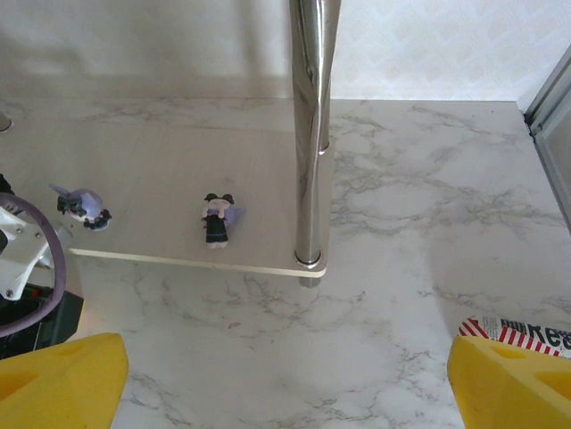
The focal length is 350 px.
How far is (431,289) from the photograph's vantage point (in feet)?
1.370

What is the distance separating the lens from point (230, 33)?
51.5cm

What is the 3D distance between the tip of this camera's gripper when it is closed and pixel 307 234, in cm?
23.2

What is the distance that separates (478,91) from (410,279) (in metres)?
0.355

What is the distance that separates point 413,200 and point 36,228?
0.438 m

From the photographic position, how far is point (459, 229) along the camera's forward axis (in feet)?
1.502

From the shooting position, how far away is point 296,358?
1.256 ft

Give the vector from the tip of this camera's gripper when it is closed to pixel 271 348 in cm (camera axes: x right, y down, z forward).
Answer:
(-1.6, 10.9, 29.7)

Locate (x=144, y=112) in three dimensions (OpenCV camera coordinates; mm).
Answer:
(-245, -182, 606)

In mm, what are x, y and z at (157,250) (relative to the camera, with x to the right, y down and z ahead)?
(-141, 37, 388)

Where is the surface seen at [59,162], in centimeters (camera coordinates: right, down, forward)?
(-30.2, -7.4, 46.6)

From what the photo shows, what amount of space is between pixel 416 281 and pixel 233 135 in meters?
0.300

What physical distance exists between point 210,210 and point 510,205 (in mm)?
400

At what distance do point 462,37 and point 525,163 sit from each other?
0.203 metres

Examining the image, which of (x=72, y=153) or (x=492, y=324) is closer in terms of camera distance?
(x=492, y=324)

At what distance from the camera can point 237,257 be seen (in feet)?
1.240

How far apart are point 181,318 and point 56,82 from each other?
1.620 ft

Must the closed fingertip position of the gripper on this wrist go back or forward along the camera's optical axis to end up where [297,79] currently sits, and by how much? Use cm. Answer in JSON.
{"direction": "forward", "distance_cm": 9.5}

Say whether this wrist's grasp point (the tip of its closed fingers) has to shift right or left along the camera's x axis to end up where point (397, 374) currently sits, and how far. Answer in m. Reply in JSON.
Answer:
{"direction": "right", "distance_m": 0.118}

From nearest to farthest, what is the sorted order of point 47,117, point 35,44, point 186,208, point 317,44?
point 317,44
point 186,208
point 35,44
point 47,117

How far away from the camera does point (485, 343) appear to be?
83 millimetres

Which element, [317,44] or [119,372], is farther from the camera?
[317,44]

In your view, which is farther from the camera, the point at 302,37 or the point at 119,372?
the point at 302,37

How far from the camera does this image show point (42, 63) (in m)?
0.581

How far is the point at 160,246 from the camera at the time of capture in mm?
391

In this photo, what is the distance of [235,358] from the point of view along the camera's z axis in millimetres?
386

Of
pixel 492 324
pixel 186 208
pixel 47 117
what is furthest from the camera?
pixel 47 117
